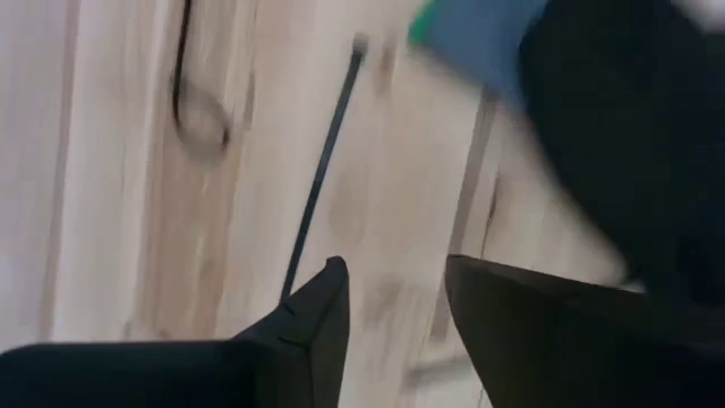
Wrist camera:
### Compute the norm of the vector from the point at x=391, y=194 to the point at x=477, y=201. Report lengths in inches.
1.8in.

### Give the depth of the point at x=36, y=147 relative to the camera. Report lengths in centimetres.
21.0cm.

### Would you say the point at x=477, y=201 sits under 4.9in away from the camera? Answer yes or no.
No.

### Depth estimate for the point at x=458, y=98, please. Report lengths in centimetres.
18.7cm.

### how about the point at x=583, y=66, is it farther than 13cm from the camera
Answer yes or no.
Yes.

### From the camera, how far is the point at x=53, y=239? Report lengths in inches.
8.5in.

